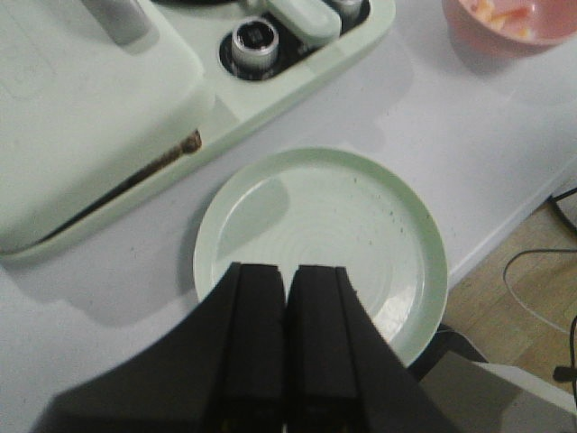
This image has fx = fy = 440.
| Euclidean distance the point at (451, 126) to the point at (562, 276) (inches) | 42 |
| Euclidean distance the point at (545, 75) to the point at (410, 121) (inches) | 6 |
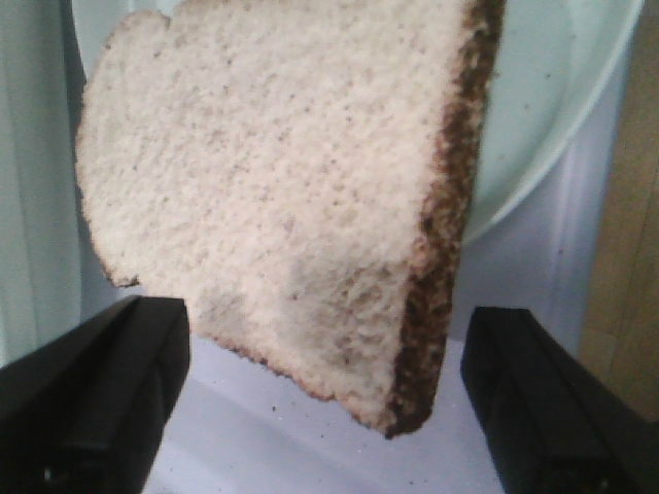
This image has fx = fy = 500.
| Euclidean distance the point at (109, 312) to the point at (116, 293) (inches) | 6 |
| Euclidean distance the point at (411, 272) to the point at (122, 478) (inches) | 3 |
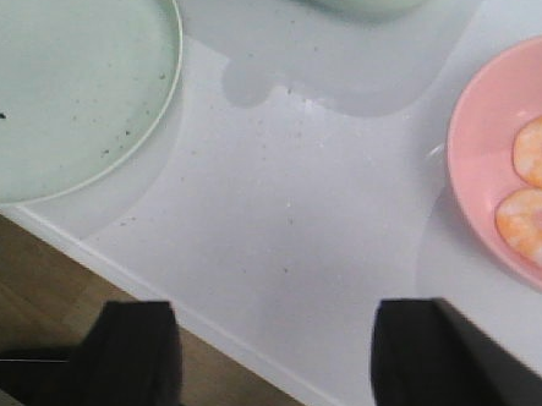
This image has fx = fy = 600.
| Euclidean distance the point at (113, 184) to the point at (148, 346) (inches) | 10 |
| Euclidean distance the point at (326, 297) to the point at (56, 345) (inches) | 36 |
